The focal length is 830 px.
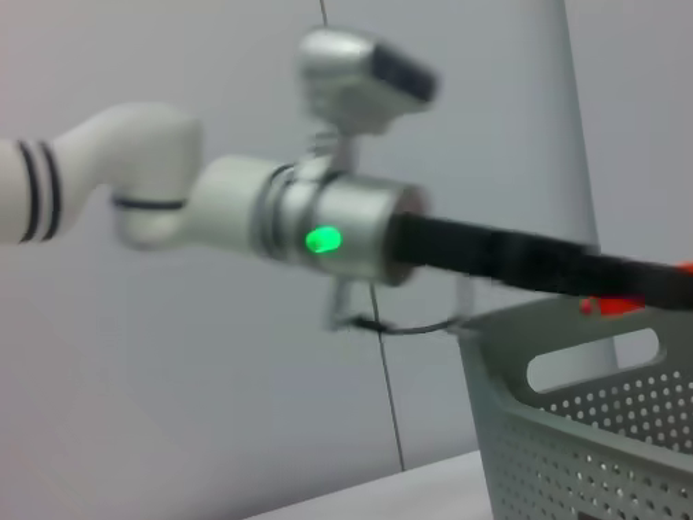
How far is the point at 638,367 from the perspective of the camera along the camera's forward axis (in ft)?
1.95

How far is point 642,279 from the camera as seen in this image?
0.46 meters

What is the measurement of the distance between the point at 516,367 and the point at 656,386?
0.11 meters

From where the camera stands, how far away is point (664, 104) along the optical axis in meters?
0.78

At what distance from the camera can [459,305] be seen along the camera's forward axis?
88.7 cm

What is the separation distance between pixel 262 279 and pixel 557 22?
42.3 cm

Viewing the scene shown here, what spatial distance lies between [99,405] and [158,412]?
5.4 cm

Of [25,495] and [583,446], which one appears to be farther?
[25,495]

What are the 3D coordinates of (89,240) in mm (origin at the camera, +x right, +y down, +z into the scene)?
(-235, -18, 771)

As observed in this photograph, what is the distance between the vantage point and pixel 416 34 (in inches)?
33.51

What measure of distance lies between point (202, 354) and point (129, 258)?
0.12 meters

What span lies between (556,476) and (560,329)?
6.66 inches

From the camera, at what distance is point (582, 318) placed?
0.58 m

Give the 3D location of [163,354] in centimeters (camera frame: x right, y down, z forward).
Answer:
(-17.4, 9.0, 79.9)

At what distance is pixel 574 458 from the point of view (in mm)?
400

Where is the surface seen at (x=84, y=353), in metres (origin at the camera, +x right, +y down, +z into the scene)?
(-0.241, 0.086, 0.776)

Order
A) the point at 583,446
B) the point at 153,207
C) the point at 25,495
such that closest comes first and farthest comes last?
1. the point at 583,446
2. the point at 153,207
3. the point at 25,495

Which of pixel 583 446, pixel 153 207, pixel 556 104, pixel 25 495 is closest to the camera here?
pixel 583 446

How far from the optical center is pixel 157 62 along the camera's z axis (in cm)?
77.7

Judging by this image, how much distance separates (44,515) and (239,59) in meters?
0.46

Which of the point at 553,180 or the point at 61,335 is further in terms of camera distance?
the point at 553,180

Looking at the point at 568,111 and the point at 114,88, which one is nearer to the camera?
the point at 114,88

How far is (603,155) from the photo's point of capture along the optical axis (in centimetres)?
86.8
